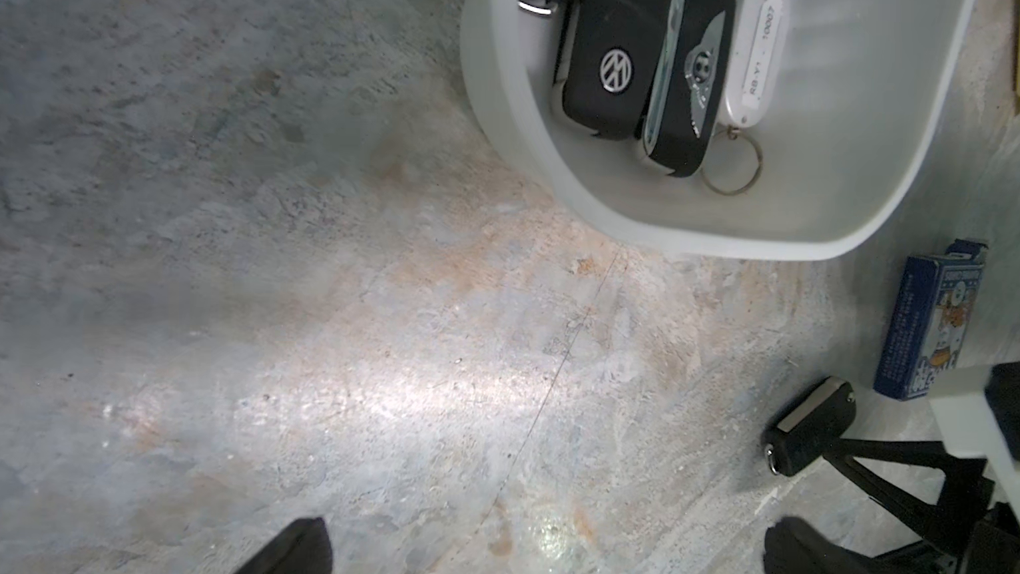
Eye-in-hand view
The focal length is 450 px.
(1) Does the width of the car key at (x=815, y=419) exceed 0.07 meters? Format: JSON
Solution: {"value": false}
(2) How far from the camera would you say the storage box at (x=940, y=278) is? (in metres) Format: JSON
Solution: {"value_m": 0.277}
(3) I want to know how far the car key at (x=815, y=419) is from the camera. (in metres) Format: JSON
Solution: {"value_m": 0.260}
